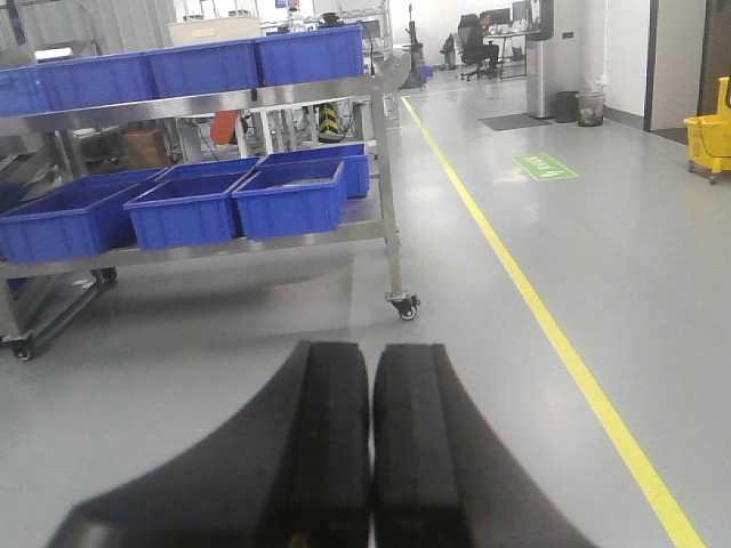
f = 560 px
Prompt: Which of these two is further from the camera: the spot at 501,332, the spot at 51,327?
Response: The spot at 51,327.

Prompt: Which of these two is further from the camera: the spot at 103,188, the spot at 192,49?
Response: The spot at 103,188.

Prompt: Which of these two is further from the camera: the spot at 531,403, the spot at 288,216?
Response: The spot at 288,216.

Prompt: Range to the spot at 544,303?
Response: 2.05 m.

